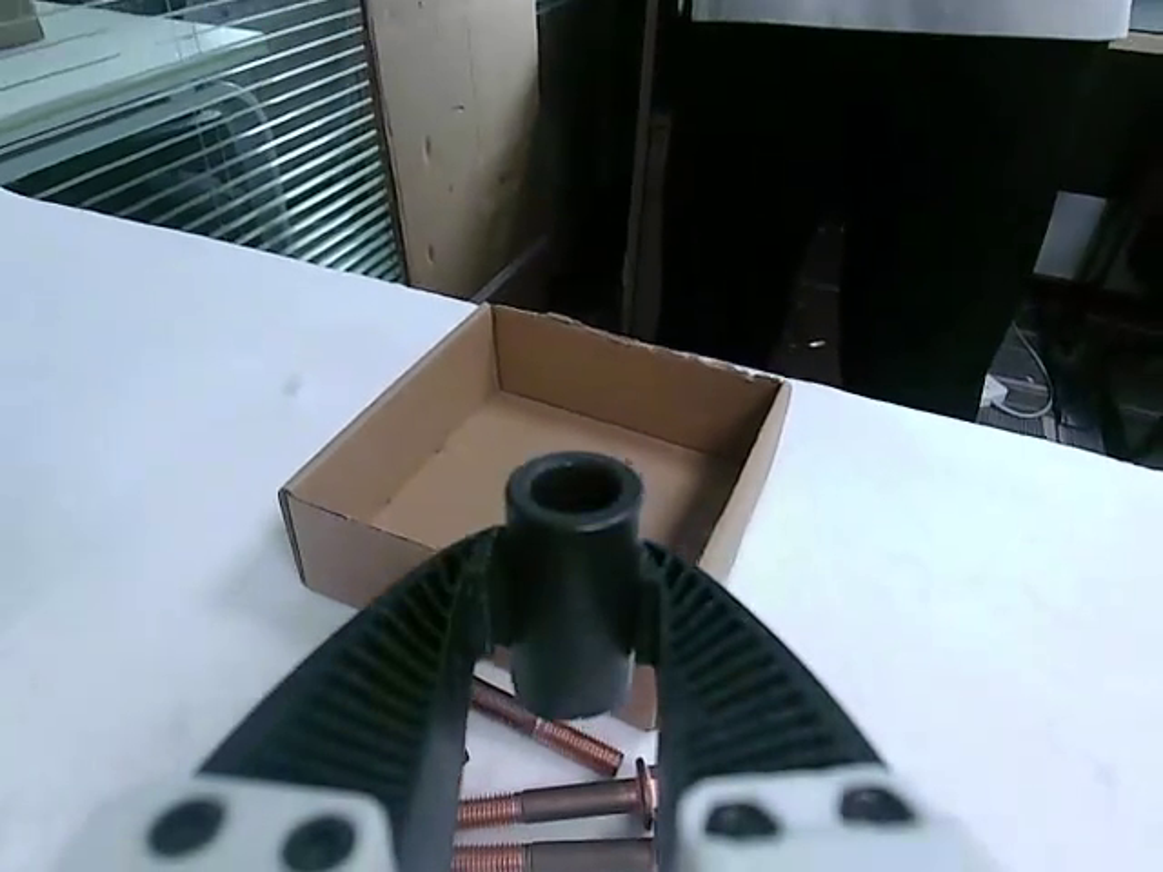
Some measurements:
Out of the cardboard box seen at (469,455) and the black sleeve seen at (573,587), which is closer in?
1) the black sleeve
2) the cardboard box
1)
